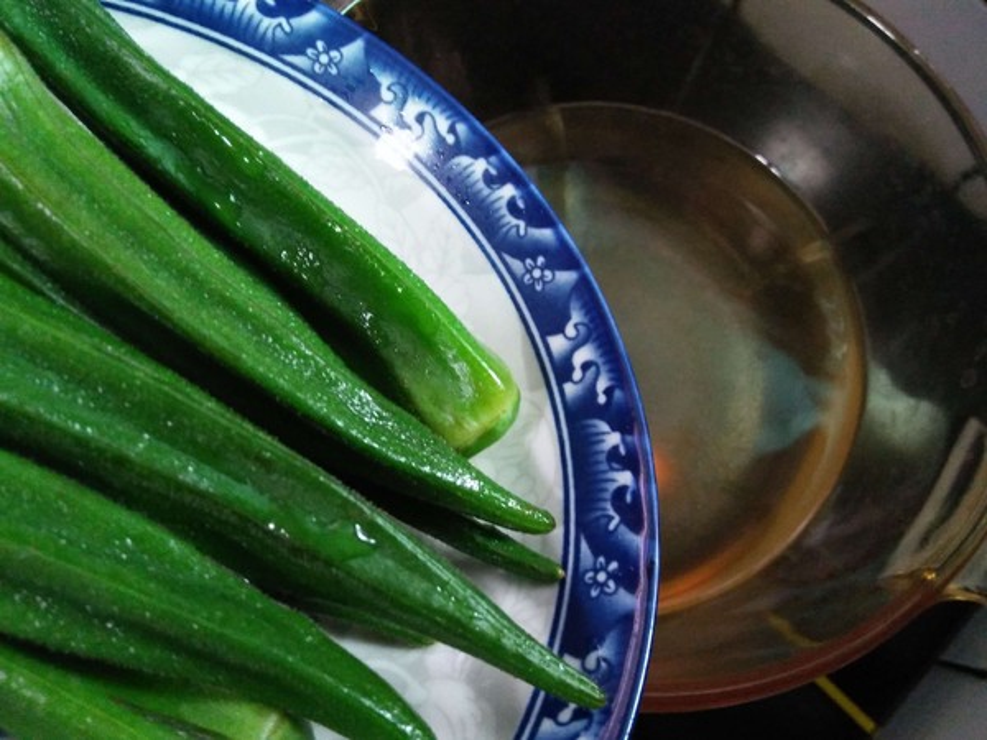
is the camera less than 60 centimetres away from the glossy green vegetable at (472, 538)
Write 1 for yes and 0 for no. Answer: 1
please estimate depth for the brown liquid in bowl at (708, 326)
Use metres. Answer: 0.441 metres
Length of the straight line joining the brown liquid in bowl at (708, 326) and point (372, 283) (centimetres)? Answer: 14.7 centimetres
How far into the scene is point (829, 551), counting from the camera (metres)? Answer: 0.399 metres
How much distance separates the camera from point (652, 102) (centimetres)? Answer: 45.2 centimetres
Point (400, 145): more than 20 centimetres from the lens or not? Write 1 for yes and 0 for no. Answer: 1
